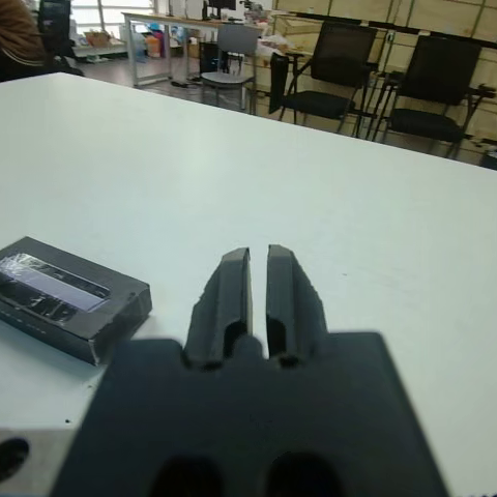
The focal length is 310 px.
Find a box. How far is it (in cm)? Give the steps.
Pixel: (66, 300)
Edges: (35, 338), (69, 254)
Span in pixels = sqrt((69 - 35)^2 + (338 - 254)^2) = 91 px
Physical span: about 6.3 cm
Depth = focal length * physical span / span in pixels = 310 * 6.3 / 91 = 21.5 cm
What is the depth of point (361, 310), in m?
0.247
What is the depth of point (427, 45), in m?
2.012
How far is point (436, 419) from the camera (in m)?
0.181
